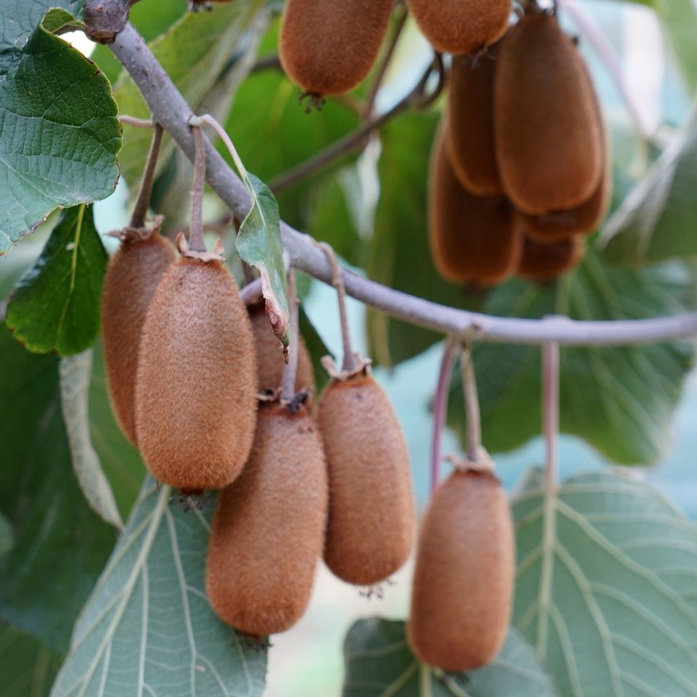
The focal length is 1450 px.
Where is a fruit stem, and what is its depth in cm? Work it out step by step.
Pixel: (440, 408)
Edge pixels: (431, 493), (450, 337)
Size in the image = √((450 − 431)² + (493 − 337)²) = 157 px
Actual size ≈ 5.6 cm
Depth = focal length × actual size / size in the image = 1450 × 5.6 / 157 = 51.7 cm
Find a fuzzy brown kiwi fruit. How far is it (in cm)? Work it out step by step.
Pixel: (270, 527)
Edge pixels: (250, 634), (301, 408)
Size in the image = √((301 − 250)² + (634 − 408)²) = 232 px
Actual size ≈ 6.4 cm
Depth = focal length × actual size / size in the image = 1450 × 6.4 / 232 = 40.0 cm
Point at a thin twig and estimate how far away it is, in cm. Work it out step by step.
Pixel: (361, 132)
Edge pixels: (273, 192), (442, 76)
Size in the image = √((442 − 273)² + (192 − 76)²) = 205 px
Actual size ≈ 8.3 cm
Depth = focal length × actual size / size in the image = 1450 × 8.3 / 205 = 58.7 cm
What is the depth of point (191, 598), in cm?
44.5
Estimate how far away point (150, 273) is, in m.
0.411
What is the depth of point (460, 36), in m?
0.406
